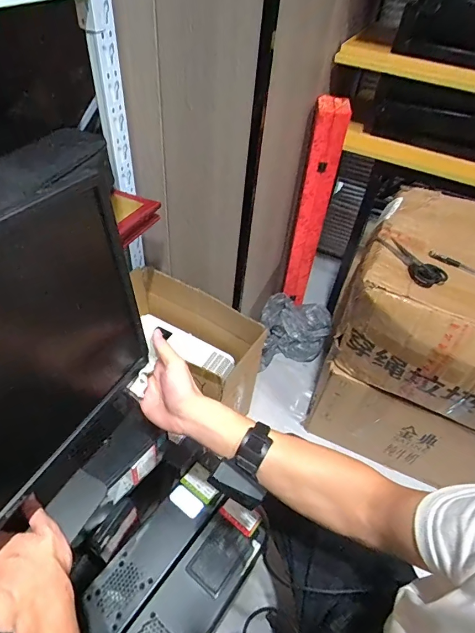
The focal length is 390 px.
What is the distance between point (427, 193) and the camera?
3.043 feet

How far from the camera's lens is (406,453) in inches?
41.12

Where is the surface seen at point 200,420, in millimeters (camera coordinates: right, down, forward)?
(-49, 137, 509)

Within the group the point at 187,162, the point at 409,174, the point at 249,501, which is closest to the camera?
the point at 249,501

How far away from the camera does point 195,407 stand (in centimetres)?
51.2

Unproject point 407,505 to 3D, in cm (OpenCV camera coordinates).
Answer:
(19.1, 21.2, 43.2)

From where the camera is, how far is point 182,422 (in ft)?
1.699

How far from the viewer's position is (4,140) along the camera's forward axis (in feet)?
3.370

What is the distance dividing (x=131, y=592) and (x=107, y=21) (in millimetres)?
966

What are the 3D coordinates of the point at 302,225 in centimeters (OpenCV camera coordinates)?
(19.7, -27.5, 116.0)

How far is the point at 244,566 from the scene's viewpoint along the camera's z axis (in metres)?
0.681

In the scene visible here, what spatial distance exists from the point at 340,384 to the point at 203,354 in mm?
367

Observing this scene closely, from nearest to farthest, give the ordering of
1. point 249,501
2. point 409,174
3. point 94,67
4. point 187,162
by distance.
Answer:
point 249,501, point 94,67, point 187,162, point 409,174

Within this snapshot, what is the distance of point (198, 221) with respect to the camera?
896 millimetres

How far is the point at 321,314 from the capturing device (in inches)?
51.33

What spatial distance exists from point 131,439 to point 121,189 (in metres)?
0.551

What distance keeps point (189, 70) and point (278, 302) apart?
32.39 inches

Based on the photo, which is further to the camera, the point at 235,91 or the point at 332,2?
the point at 332,2

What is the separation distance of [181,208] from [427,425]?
0.785 m

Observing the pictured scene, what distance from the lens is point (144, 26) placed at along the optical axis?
26.47 inches

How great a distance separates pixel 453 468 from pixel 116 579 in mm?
846

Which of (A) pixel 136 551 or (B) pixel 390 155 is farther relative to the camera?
(B) pixel 390 155

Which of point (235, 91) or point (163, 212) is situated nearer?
point (235, 91)
